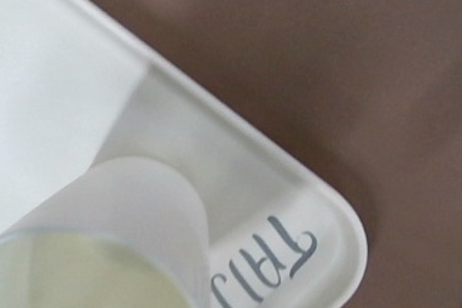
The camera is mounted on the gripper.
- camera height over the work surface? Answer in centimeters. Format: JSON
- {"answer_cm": 20.9}
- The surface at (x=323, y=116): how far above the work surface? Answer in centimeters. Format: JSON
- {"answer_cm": 0.0}
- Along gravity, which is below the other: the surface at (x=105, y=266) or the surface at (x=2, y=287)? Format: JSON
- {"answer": "surface at (x=105, y=266)"}
